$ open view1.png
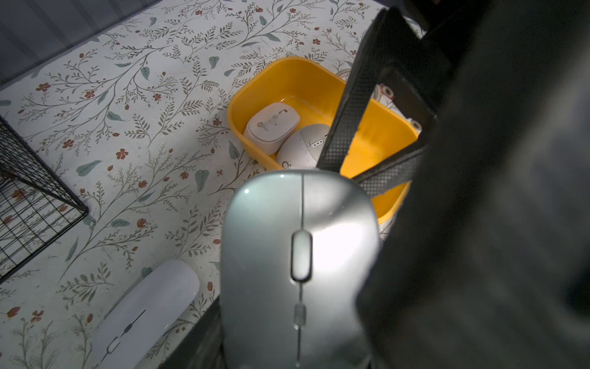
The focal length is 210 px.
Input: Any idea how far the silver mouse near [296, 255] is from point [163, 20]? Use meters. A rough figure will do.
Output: ~0.55 m
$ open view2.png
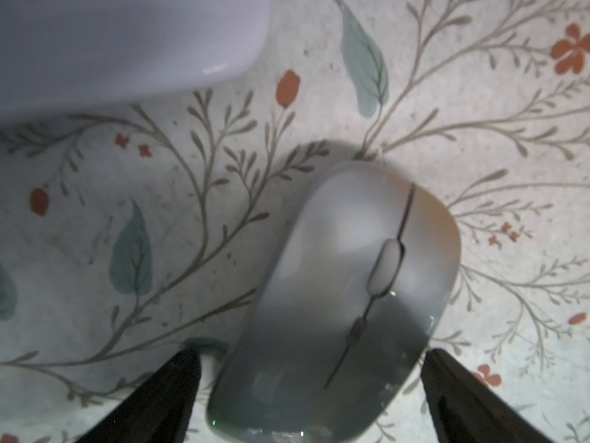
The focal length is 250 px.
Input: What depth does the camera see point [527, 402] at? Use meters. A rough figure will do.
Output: ~0.11 m
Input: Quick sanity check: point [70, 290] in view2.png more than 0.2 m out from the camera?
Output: nope
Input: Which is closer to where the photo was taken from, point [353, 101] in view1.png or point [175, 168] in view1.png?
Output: point [353, 101] in view1.png
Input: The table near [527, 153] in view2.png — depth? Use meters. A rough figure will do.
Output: ~0.08 m
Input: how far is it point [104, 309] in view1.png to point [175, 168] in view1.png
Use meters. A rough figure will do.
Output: ~0.17 m
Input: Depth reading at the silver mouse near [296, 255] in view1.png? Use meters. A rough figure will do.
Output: ~0.06 m
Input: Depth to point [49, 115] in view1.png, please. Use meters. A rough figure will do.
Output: ~0.32 m
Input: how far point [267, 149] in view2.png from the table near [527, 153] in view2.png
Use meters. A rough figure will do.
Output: ~0.09 m
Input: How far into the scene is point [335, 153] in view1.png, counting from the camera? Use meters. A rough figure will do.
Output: ~0.08 m
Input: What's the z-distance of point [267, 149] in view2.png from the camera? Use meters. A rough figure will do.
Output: ~0.08 m
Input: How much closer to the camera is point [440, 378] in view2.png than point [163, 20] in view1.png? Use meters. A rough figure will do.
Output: 0.34 m
